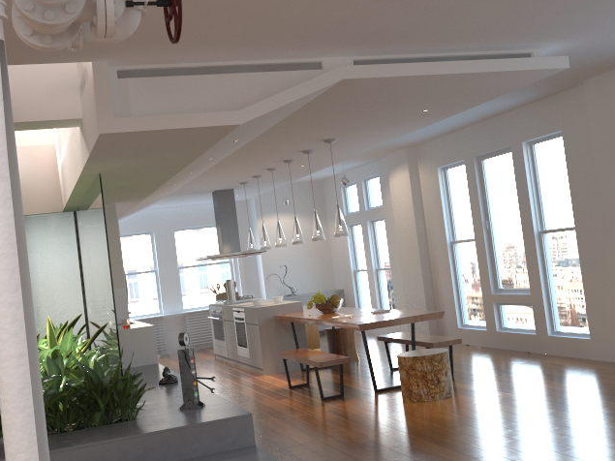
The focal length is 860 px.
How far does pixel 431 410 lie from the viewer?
708cm

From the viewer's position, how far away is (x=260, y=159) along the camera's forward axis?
9624mm

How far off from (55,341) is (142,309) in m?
8.05

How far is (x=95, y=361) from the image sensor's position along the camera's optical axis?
20.7ft

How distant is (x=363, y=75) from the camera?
18.9 ft

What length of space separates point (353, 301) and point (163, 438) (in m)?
9.27

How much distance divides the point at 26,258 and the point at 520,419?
188 inches

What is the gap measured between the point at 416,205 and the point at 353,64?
6.10 m

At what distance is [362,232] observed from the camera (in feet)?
46.0

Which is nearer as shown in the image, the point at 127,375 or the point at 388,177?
the point at 127,375

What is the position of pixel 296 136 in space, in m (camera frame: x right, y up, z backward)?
(-0.10, 0.90, -8.13)

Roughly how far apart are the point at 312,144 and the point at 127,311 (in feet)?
15.7

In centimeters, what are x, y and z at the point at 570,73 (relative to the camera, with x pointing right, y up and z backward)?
(234, 140, -753)

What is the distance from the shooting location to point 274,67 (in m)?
5.74

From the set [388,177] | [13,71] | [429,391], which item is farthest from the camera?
[388,177]

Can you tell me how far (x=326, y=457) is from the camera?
5.91 meters

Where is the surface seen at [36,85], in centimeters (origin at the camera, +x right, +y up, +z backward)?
(-194, 104, -618)

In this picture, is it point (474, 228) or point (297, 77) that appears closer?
point (297, 77)

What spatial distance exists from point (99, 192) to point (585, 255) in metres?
4.72

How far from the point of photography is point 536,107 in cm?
902

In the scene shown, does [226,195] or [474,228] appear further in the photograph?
[226,195]

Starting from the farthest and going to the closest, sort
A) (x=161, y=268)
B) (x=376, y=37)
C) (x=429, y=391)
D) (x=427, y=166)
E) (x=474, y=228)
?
(x=161, y=268), (x=427, y=166), (x=474, y=228), (x=429, y=391), (x=376, y=37)

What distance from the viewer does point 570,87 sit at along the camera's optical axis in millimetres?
8340
